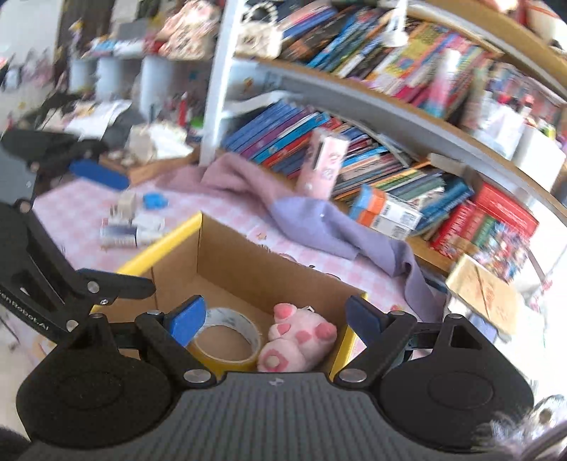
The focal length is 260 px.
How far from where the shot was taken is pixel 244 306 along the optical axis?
0.387m

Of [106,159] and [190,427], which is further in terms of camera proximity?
[106,159]

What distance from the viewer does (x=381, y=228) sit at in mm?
575

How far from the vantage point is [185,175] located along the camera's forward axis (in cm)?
59.0

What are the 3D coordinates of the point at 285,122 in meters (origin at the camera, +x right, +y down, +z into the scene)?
(0.028, -0.293, 0.637)

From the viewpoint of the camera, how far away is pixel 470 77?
0.368m

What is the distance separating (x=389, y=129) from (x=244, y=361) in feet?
2.161

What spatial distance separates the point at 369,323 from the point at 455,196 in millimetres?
576

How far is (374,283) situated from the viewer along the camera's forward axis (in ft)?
1.635

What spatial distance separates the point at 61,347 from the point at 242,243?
0.941 feet

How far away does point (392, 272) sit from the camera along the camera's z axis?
0.511 m

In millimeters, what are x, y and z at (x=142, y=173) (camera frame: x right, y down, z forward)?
(-324, -155, 582)

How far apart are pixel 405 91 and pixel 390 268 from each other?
389 mm

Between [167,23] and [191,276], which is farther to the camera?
[167,23]

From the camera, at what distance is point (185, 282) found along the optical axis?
0.384 metres

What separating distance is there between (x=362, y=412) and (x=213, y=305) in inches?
14.09

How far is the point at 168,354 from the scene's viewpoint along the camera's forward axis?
0.064m

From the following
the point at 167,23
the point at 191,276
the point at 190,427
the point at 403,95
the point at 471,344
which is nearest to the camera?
the point at 190,427

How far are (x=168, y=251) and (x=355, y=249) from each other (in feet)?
1.221

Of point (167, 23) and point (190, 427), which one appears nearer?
point (190, 427)

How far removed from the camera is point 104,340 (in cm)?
6.9

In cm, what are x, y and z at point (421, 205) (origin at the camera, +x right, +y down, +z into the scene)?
(34.9, -7.4, 55.9)

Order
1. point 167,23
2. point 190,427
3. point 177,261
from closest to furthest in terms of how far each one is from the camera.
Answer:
point 190,427
point 177,261
point 167,23
